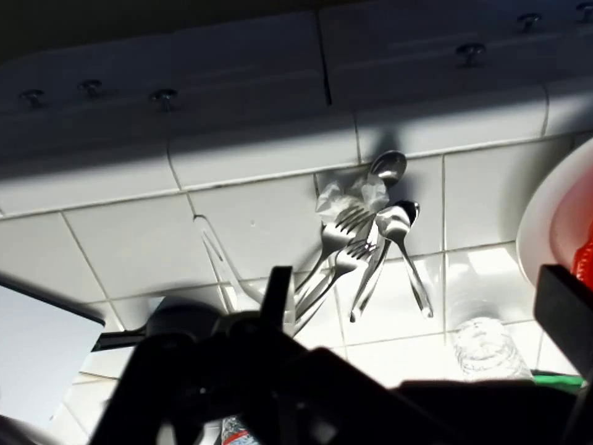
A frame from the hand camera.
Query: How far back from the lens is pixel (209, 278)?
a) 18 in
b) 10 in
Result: a
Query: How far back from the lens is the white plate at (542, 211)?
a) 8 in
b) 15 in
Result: b
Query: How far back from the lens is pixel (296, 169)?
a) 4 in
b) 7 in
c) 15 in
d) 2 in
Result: c
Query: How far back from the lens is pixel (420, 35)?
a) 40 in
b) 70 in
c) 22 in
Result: c
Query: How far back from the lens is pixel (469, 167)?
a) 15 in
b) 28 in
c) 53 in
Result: a
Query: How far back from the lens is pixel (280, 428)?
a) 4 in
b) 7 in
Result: a
